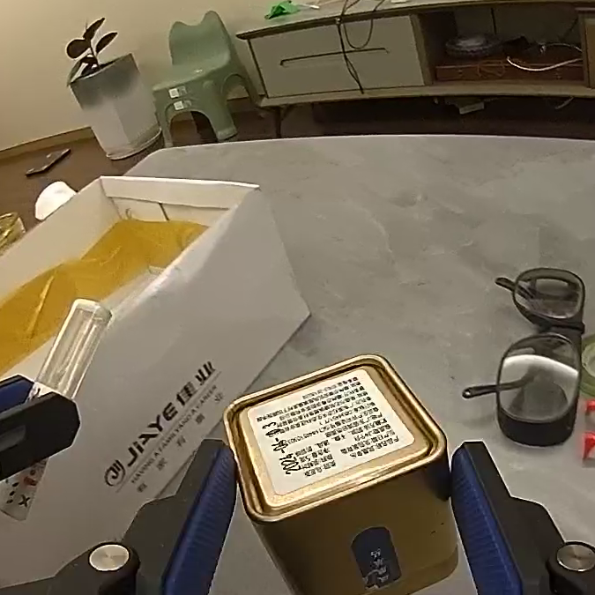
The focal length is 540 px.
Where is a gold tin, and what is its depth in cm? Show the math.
Location: (353, 493)
Edge pixels: (253, 524), (447, 455)
Span in pixels = √((447 - 253)² + (524 - 455)²) = 206 px
Physical span ≈ 4.4 cm
Distance from the camera = focal length · physical span / span in pixels = 540 · 4.4 / 206 = 11.5 cm
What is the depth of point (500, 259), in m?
0.431
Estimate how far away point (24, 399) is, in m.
0.167
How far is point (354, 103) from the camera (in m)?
1.975
